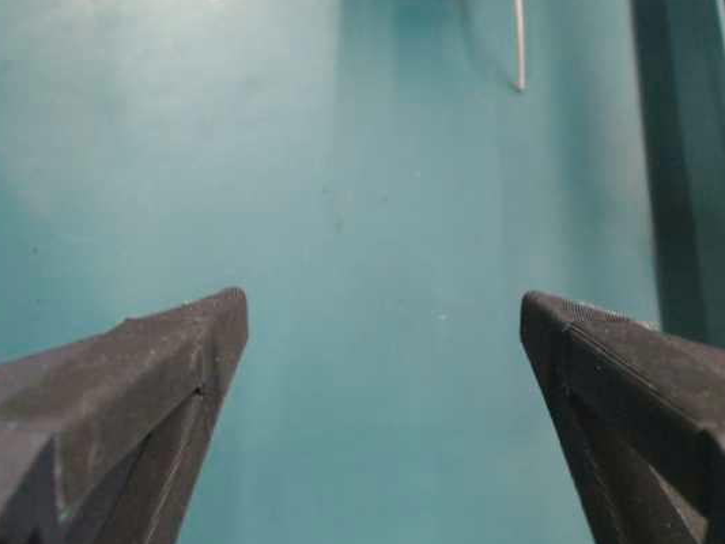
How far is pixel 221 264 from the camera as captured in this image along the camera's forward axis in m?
0.270

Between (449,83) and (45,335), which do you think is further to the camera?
(449,83)

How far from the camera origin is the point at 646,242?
0.903 feet

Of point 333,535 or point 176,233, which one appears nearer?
point 333,535

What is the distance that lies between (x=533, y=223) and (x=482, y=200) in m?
0.018

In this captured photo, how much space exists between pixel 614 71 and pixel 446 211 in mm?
84

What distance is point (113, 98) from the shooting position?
0.297m

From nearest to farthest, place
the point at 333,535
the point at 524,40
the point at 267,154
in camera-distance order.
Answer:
the point at 333,535
the point at 267,154
the point at 524,40

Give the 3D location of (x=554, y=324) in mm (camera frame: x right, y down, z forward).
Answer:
(32, 9, 144)

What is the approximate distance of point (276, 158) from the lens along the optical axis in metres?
0.287

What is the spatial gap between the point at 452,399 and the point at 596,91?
12.4 centimetres

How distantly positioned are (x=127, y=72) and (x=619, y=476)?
232 mm

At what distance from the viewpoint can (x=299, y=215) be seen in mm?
278

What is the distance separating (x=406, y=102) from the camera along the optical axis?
0.298m

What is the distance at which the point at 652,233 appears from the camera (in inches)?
10.90

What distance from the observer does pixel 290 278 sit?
0.881 ft

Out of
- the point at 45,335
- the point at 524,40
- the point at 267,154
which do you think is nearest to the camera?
the point at 45,335

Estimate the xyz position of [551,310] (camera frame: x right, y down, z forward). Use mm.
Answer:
(32, 7, 146)

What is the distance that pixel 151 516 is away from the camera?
12.4cm

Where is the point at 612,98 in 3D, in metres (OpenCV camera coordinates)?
(0.087, -0.060, 0.300)

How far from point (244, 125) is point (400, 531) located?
142 millimetres

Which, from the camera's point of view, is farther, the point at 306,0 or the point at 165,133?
the point at 306,0

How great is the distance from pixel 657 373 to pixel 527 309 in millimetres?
53
